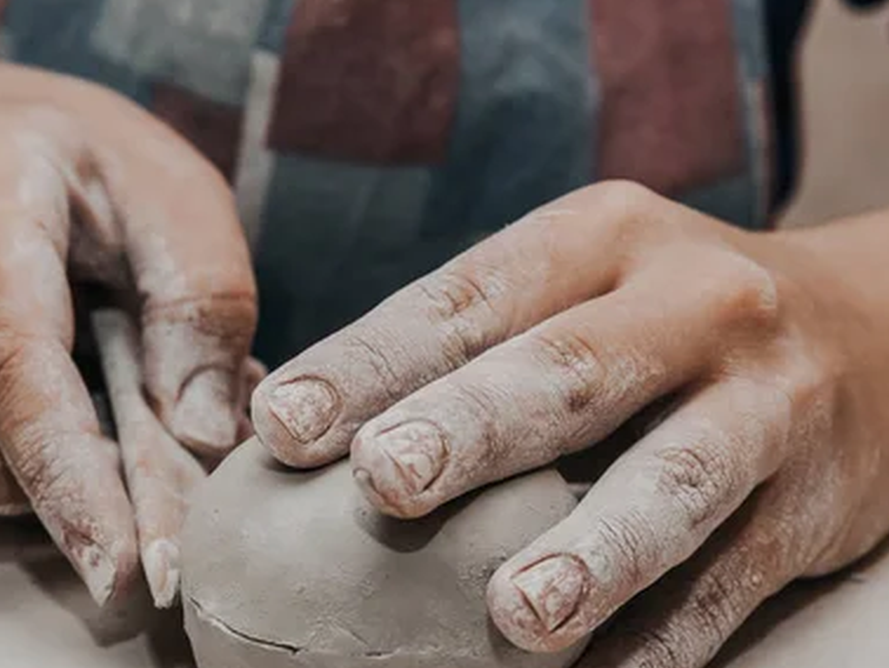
Input: Along the viewing direction, how far away is the gray clay lump, in cm?
Output: 43.7 cm
